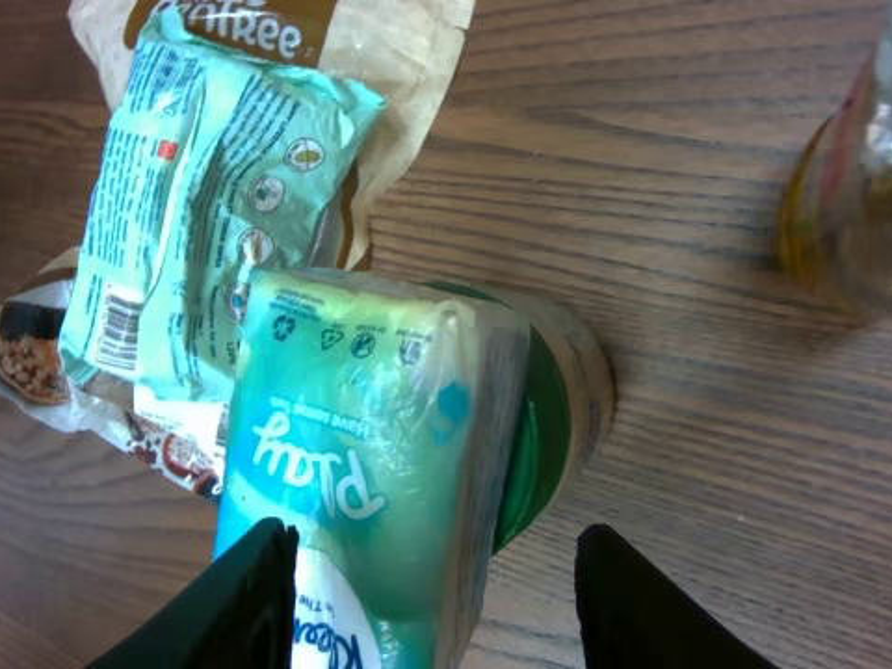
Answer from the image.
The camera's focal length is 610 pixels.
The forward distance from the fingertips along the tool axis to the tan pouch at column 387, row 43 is 16 cm.
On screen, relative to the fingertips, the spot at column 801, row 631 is lower.
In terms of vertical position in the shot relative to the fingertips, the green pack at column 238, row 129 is further up.
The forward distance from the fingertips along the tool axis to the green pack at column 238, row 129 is 11 cm.
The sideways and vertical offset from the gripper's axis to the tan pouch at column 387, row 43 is 2 cm to the left and 8 cm up.
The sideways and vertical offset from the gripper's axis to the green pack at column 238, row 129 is 6 cm to the left and 5 cm up.
